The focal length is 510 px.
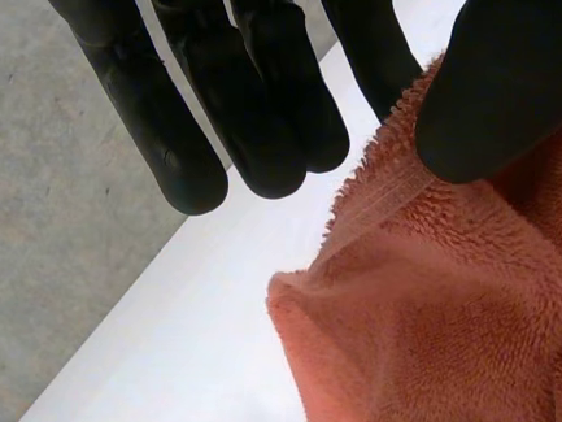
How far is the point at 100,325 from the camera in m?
0.670

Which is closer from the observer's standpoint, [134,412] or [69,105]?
[134,412]

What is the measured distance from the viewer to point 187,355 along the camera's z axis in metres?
0.421

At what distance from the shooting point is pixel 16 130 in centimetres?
60.7

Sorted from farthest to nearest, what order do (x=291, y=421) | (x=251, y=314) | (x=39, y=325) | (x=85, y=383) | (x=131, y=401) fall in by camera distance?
(x=39, y=325) > (x=85, y=383) > (x=131, y=401) > (x=251, y=314) > (x=291, y=421)

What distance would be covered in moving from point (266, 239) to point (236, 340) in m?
0.105

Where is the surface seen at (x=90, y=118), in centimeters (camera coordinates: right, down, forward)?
(-22.8, -11.1, 63.2)

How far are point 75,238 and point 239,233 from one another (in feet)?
0.819

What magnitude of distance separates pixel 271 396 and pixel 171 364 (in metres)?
0.155

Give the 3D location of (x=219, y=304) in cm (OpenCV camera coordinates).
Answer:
(-5.1, 7.9, 43.7)

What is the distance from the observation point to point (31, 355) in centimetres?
65.3

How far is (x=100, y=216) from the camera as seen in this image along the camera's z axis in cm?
65.5

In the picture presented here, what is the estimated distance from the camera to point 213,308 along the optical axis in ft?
1.445

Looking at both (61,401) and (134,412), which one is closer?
(134,412)

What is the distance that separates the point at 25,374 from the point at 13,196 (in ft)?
0.723

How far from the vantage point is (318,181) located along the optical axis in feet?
1.479

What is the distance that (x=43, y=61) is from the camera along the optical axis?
1.982 feet
